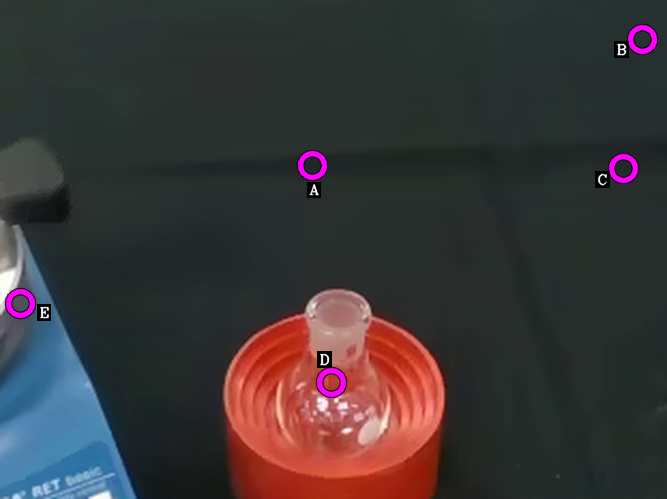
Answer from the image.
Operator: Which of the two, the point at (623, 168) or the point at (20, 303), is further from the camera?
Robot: Looks like the point at (623, 168).
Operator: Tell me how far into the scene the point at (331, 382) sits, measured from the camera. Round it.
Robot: About 22in from the camera.
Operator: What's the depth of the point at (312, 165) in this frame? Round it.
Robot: I'd say 30in.
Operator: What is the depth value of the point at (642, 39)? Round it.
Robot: I'd say 34in.
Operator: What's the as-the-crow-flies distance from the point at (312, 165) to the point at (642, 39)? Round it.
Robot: About 10in.
